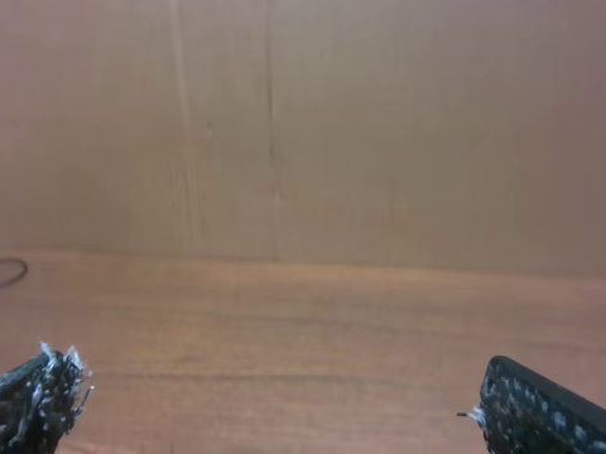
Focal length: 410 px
Ranking the brown cardboard wall at pixel (288, 126) and the spot at pixel (203, 325) by distance from the camera, which comes out farther? Answer in a sentence.
Measured from the camera, the farther of the brown cardboard wall at pixel (288, 126) and the spot at pixel (203, 325) is the brown cardboard wall at pixel (288, 126).
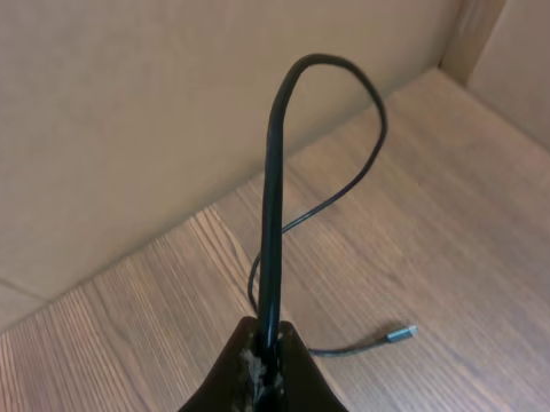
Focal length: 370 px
Ranking the spot at pixel (416, 373) and the spot at pixel (166, 253) by distance from the camera, which comes out farther? Answer in a sentence.
Measured from the camera, the farther of the spot at pixel (416, 373) and the spot at pixel (166, 253) is the spot at pixel (166, 253).
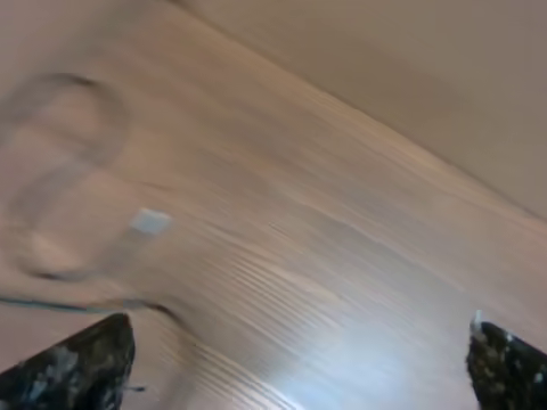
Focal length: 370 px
Ranking the spot at pixel (483, 67) and the spot at pixel (52, 169) by distance from the camera, which comes out farther? Answer in a sentence.
Measured from the camera, the farther of the spot at pixel (483, 67) and the spot at pixel (52, 169) is the spot at pixel (52, 169).
